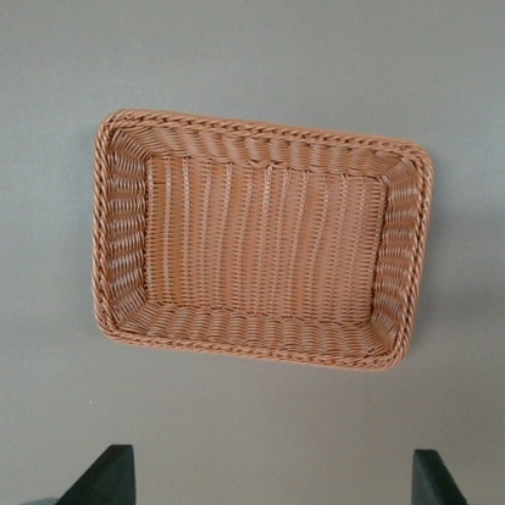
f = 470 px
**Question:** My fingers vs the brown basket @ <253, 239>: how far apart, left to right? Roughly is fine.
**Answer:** Maybe 2 in left.

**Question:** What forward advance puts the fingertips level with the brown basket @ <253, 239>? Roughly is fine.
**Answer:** The brown basket @ <253, 239>: 16 in.

